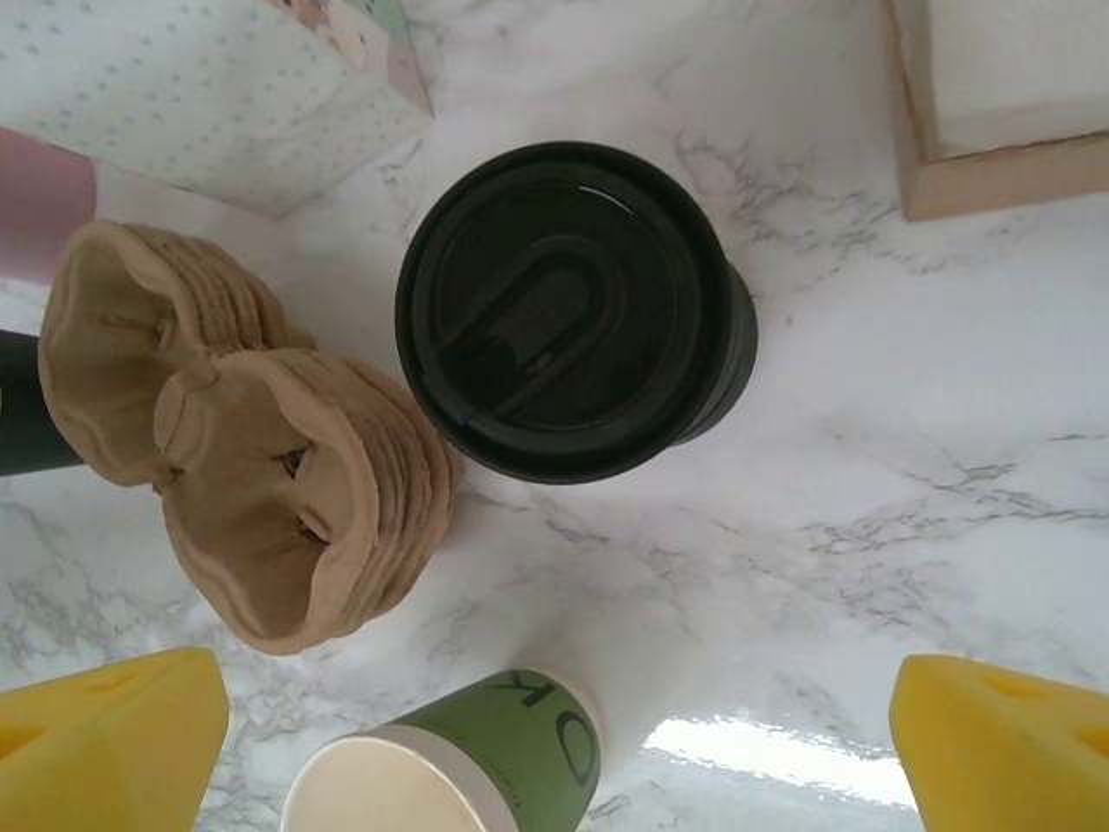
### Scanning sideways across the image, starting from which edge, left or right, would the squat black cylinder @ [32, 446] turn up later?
Right.

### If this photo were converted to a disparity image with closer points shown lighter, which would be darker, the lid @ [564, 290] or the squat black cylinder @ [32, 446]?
The squat black cylinder.

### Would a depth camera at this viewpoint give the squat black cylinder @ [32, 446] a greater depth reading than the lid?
Yes.

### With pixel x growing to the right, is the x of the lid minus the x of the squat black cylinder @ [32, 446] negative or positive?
Positive.

